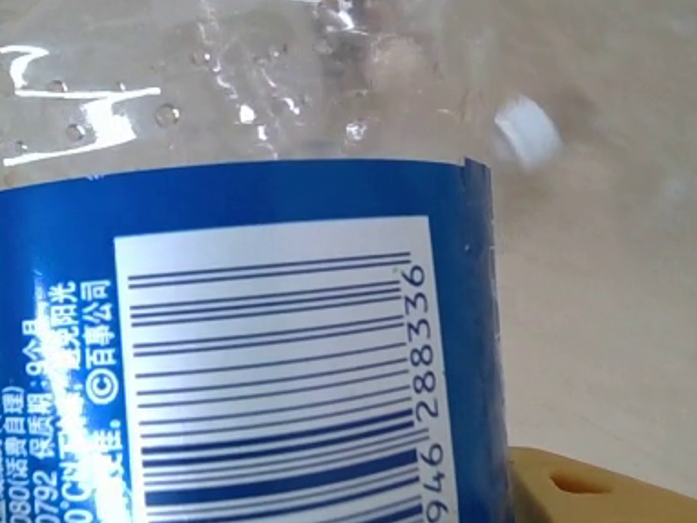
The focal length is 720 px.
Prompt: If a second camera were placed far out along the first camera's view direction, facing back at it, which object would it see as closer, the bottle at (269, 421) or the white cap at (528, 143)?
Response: the white cap

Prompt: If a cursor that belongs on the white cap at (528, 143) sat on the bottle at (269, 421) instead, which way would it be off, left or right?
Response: left

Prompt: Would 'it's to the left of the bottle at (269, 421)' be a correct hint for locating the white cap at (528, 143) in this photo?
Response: no

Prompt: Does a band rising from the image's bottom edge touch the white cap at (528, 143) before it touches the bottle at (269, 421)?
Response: no

